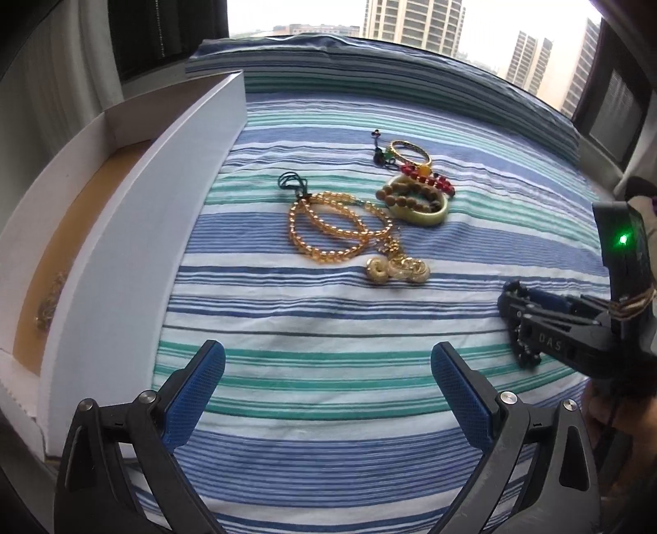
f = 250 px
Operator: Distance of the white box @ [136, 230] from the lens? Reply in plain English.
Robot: Looking through the camera, the white box @ [136, 230] is about 13.7 centimeters away.
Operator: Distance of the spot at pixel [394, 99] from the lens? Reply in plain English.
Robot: Looking through the camera, the spot at pixel [394, 99] is about 47.5 centimeters away.
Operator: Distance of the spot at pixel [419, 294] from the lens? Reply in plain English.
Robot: Looking through the camera, the spot at pixel [419, 294] is about 20.4 centimeters away.
